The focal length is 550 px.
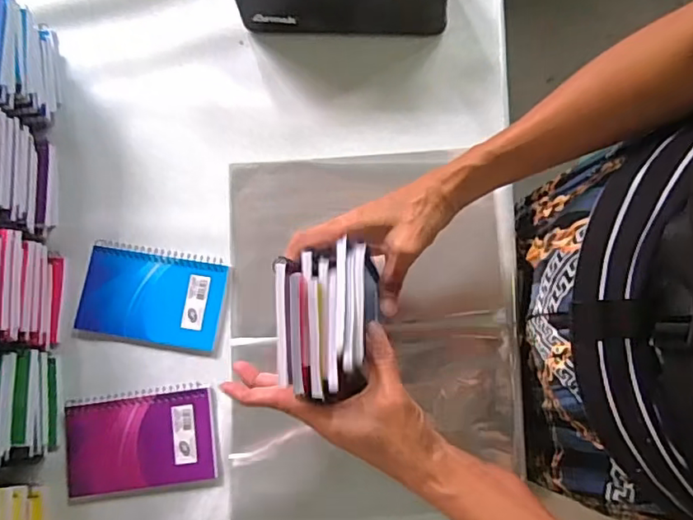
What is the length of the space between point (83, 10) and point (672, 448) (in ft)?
2.11

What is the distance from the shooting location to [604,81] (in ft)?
1.25

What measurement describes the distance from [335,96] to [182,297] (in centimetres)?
24.7

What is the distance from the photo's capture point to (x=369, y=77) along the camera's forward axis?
0.56 m

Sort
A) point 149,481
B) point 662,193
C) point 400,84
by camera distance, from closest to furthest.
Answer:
point 662,193 → point 149,481 → point 400,84

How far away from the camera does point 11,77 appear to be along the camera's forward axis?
0.48 m

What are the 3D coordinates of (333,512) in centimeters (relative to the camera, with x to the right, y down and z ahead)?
(-1.1, 22.1, 47.2)

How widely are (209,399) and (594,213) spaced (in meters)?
0.36

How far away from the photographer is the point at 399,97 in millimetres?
550

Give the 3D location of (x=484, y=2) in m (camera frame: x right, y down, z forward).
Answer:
(0.144, -0.267, 0.576)

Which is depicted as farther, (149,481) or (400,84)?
(400,84)

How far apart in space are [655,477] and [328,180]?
36.2cm

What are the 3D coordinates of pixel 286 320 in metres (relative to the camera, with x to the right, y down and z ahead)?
(-0.040, 0.041, 0.368)

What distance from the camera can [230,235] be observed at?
52.9 centimetres

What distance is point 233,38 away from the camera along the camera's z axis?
570 mm

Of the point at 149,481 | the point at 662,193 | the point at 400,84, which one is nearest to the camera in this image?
the point at 662,193

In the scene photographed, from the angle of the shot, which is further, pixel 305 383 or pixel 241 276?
pixel 241 276

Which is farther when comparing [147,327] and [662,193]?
[147,327]

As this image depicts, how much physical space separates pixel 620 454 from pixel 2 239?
1.618 feet

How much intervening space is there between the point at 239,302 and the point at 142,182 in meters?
0.16

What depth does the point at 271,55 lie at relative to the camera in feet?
1.86

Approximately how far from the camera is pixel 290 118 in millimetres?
548

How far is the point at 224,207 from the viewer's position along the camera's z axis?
21.14 inches
